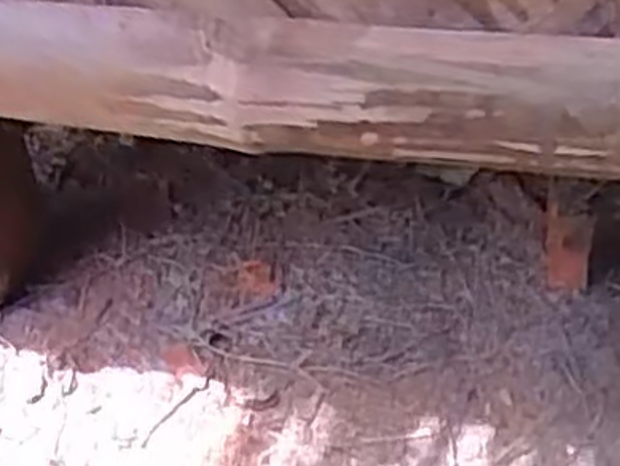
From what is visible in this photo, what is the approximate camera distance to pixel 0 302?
0.891 m

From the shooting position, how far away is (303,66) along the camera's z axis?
0.564 metres

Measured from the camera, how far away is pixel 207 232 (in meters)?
0.973

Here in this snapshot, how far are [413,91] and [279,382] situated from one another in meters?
0.340

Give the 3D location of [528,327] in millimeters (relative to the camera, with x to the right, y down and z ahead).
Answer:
(177, 77, 862)

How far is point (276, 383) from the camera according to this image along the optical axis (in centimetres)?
82.0

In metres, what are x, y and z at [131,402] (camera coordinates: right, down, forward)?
(-0.140, 0.133, 0.821)

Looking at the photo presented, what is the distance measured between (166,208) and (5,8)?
41.1 centimetres

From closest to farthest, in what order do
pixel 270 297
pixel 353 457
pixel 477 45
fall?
pixel 477 45, pixel 353 457, pixel 270 297

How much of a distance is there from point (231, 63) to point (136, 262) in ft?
1.354

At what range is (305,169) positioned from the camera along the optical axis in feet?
3.331

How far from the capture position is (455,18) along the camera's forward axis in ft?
1.803

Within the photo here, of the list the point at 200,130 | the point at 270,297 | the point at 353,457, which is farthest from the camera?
the point at 270,297

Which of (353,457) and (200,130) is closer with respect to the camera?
(200,130)

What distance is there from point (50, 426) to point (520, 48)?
47.4 centimetres

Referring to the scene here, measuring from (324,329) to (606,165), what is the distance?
37.0 centimetres

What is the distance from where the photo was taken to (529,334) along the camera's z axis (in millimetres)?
856

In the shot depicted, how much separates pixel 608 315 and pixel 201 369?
33.5cm

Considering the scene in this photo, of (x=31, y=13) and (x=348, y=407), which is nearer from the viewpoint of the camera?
(x=31, y=13)

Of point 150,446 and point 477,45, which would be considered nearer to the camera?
point 477,45

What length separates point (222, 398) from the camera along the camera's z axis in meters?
0.814

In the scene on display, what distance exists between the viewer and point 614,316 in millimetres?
874

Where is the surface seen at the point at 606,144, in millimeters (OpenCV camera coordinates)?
(148, -44, 534)
